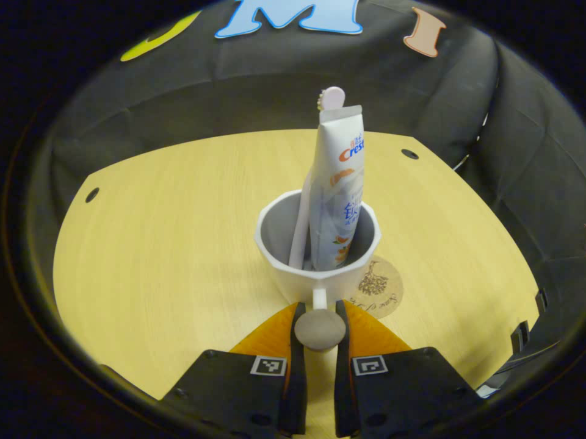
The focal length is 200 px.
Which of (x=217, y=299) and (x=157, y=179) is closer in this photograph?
(x=217, y=299)

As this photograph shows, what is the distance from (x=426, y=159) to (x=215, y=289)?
61.0 centimetres

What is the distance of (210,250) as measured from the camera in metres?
0.241

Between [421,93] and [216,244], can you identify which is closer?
[216,244]

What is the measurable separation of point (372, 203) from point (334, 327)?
0.257m

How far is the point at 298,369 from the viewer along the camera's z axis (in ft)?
0.204

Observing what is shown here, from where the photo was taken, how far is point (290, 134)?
468 millimetres

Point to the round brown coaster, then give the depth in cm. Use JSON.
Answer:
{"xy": [380, 286], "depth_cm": 19.9}

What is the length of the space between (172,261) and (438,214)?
0.449 m

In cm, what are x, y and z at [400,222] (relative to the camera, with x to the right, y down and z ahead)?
(16.7, 0.4, 27.0)

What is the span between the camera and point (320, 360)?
0.468 feet

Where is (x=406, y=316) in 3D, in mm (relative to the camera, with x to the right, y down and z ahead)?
(130, 132, 175)

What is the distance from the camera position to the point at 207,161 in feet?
1.246

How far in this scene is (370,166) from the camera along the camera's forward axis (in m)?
0.371

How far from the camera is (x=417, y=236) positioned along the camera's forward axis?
25.3cm

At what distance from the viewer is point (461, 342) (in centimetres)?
13.6

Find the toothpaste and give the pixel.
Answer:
(337, 189)

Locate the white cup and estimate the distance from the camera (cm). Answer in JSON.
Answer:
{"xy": [320, 277], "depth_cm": 10.2}

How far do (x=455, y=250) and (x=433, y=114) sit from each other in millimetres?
582

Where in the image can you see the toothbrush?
[301,235]

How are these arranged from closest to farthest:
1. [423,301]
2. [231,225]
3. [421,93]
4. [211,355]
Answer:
[211,355] < [423,301] < [231,225] < [421,93]
